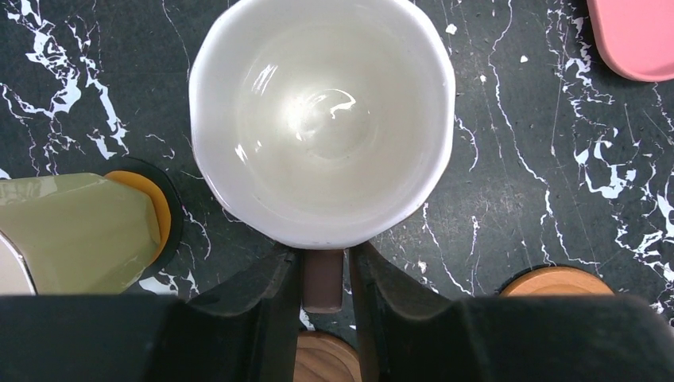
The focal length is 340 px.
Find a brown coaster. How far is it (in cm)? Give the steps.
Pixel: (555, 280)
Edge pixels: (512, 281), (601, 280)
Apparent size = √((601 − 512)² + (281 − 280)²) = 89 px
Real size ≈ 5.8 cm
Distance from the camera = focal length × real size / apparent size = 340 × 5.8 / 89 = 22.2 cm
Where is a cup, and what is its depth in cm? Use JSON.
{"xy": [323, 89], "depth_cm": 12.7}
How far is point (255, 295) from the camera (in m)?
0.077
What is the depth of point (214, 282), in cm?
24.4
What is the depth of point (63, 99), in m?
0.225
